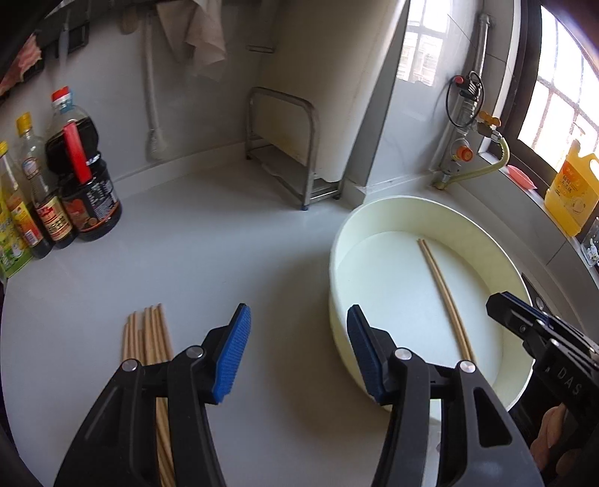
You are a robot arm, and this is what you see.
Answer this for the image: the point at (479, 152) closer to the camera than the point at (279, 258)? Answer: No
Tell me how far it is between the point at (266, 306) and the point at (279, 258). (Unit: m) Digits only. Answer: 0.072
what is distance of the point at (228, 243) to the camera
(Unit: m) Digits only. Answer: 0.305
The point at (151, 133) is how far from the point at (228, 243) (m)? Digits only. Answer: 0.269
